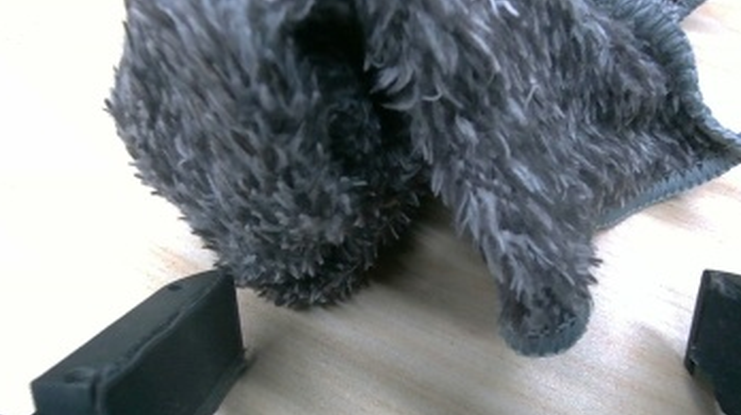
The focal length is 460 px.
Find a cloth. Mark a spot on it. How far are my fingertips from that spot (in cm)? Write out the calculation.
Where the fingertips would meet: pixel (459, 280), depth: about 11.2 cm
Cloth: pixel (420, 145), depth: about 6.4 cm
Forward = object depth - fingertip depth = 6.4 - 11.2 = -4.8 cm
Right of the fingertips: about -0.9 cm
Down from the fingertips: about -2.1 cm
Straight-line distance = sqrt(forward^2 + right^2 + down^2) = sqrt((-4.8)^2 + (-0.9)^2 + (-2.1)^2) = 5.3 cm
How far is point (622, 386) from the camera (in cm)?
9.6
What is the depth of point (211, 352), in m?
0.074
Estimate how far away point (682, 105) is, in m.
0.089
